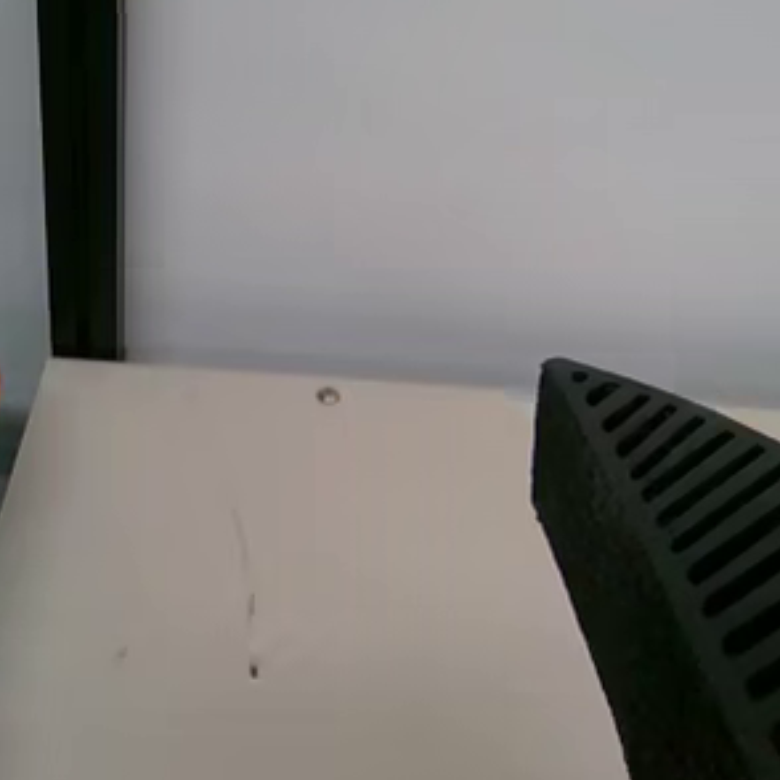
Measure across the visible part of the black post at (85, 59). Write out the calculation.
Physical size ≈ 4.3 cm
Edges: (41, 59), (120, 59)
Size in pixels = 120 - 41 = 79 px
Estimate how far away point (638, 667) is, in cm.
9.9
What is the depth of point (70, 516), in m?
0.547
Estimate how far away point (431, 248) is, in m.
0.686
